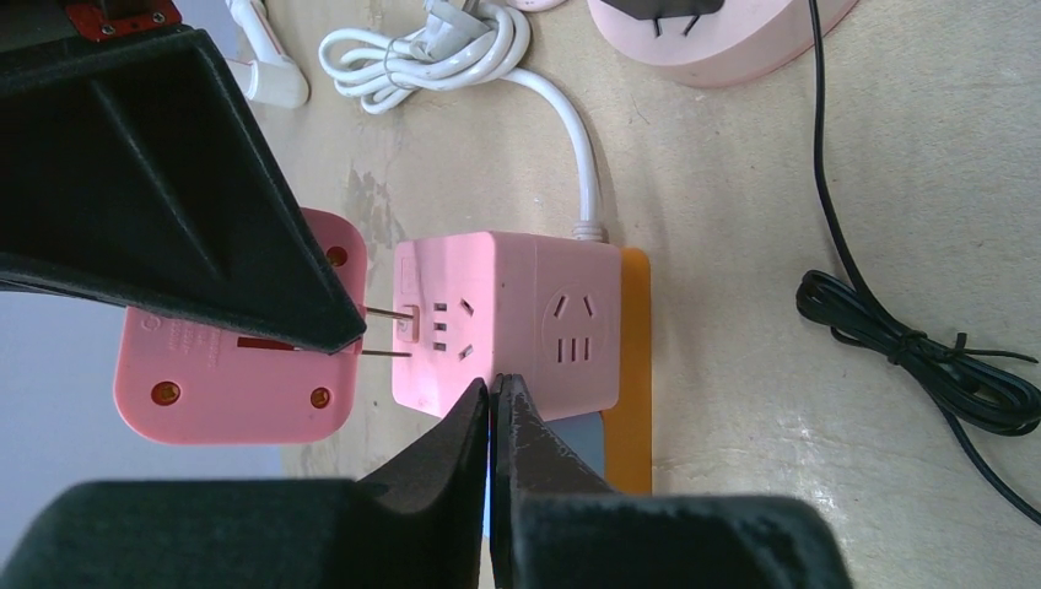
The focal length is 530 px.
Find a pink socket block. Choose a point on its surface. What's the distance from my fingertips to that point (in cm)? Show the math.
Where the fingertips would meet: pixel (500, 385), depth ≈ 14.8 cm
Pink socket block: pixel (511, 295), depth ≈ 15.2 cm
Ahead = object depth − fingertip depth = 15.2 − 14.8 = 0.4 cm
Right of the fingertips ≈ 0.3 cm
Down from the fingertips ≈ -2.5 cm
Distance = √(ahead² + right² + down²) = √(0.4² + 0.3² + (-2.5)²) = 2.5 cm
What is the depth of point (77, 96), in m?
0.11
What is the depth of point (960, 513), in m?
0.14
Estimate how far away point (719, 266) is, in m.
0.19
